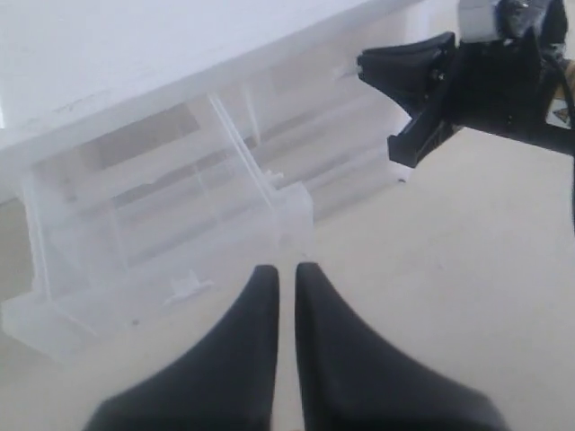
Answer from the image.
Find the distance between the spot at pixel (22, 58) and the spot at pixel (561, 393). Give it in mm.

~495mm

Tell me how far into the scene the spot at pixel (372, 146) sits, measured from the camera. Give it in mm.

469mm from the camera.

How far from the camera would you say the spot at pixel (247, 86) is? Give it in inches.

About 13.2in.

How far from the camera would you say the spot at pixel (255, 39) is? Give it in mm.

Estimated at 316mm.

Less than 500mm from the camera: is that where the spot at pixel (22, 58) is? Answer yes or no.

yes

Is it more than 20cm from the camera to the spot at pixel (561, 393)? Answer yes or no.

yes

